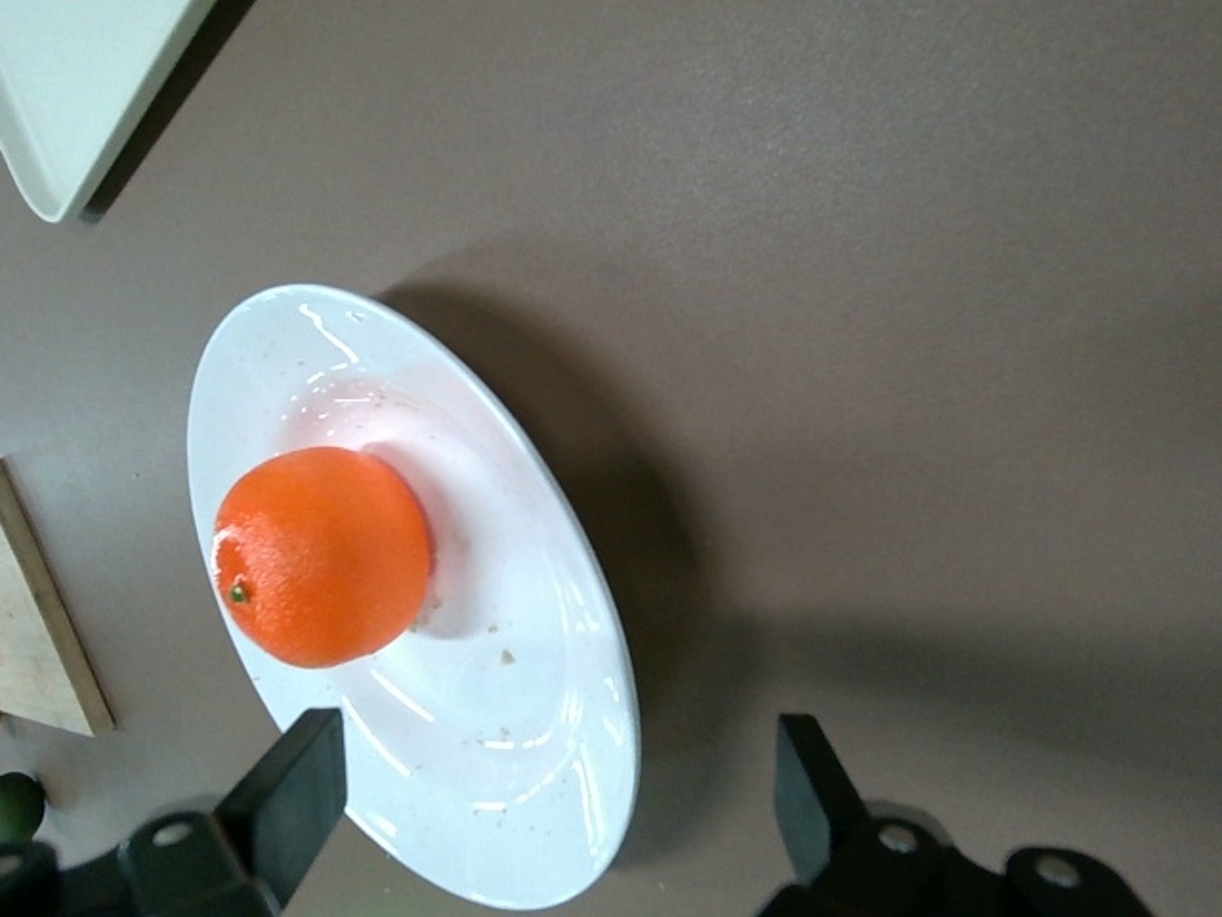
### Up or down in the image: which way must the plate at pixel x=489, y=725 move to reach the orange at pixel x=319, y=535?
up

### Is the orange at pixel x=319, y=535 too wide for a 5cm grip? Reply YES or NO.
YES

### For the orange at pixel x=319, y=535, the stationary target, which direction must the cutting board at pixel x=48, y=686 be moved horizontally in the image?
right

### If the robot picked up the orange at pixel x=319, y=535 and set it down at the cutting board at pixel x=48, y=686, would the object move farther from the camera or closer to the camera?
farther

### To bring the cutting board at pixel x=48, y=686 over to the orange at pixel x=319, y=535, does the robot need to move it down or up in the image?
up

### Quick one: is the cutting board at pixel x=48, y=686 farther from the lens than the plate at pixel x=489, y=725, or closer?
farther

### Moving the plate at pixel x=489, y=725 toward the cutting board at pixel x=48, y=686: is that a move to the left or to the right in this view?
left

